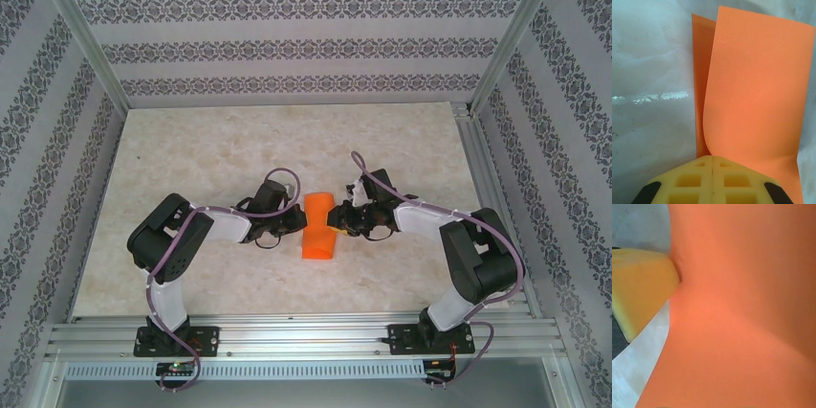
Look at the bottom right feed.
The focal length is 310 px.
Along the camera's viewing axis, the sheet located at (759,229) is 11.5 cm out.
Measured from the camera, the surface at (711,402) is 16.0 cm away.
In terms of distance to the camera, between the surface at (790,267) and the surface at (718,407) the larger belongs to the surface at (718,407).
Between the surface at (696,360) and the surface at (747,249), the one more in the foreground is the surface at (747,249).
